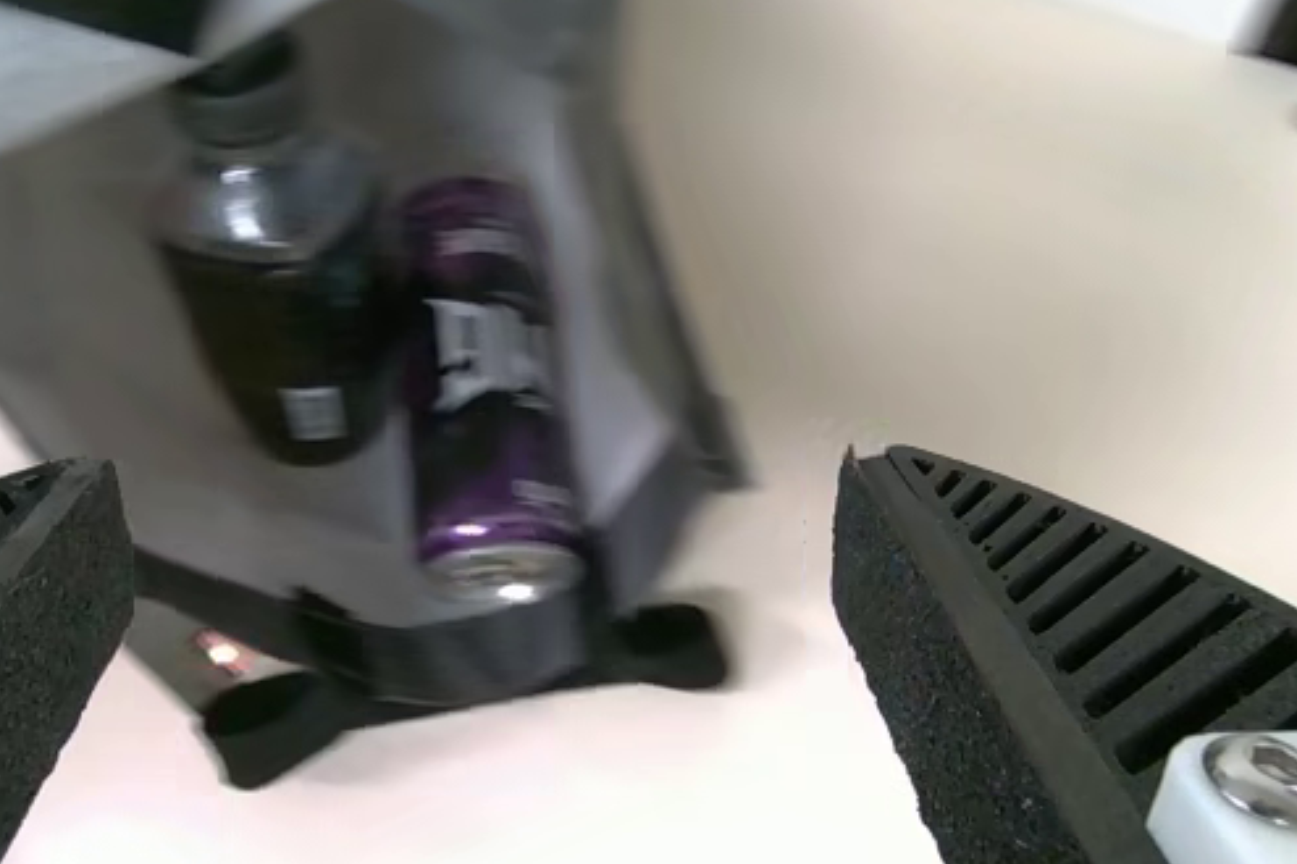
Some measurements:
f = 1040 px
[INFO] object width the can at (497,521): 52 millimeters
[INFO] distance from the can at (497,521) to the bottle at (271,235): 111 millimeters
[INFO] the bottle at (271,235) depth from viewpoint: 313 millimeters
[INFO] the can at (497,521) distance to camera: 320 millimeters
